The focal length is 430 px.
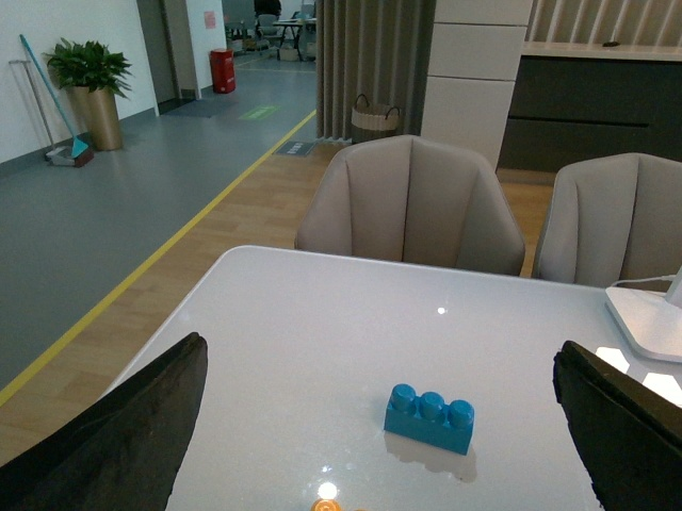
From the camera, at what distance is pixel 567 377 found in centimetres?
9.3

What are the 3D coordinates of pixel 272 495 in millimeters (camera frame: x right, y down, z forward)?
(-68, 235, 424)

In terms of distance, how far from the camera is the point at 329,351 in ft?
2.00

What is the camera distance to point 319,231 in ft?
2.86

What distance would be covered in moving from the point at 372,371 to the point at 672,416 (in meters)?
0.52

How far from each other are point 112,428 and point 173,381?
0.60 inches

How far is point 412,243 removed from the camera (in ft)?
2.91

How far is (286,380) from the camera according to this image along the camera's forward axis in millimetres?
559

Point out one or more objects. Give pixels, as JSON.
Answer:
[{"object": "wall notice", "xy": [210, 20]}]

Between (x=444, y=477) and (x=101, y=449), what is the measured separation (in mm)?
452

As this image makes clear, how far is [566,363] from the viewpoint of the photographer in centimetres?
9.4

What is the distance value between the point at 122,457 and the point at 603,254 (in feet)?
3.00

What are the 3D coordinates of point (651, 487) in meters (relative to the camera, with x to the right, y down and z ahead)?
(0.053, 0.039, 0.072)

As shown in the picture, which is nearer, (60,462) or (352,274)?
(60,462)

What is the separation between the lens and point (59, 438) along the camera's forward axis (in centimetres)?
6.6

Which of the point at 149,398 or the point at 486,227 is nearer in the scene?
the point at 149,398

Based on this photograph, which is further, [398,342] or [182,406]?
[398,342]

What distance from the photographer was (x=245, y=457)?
46.0cm
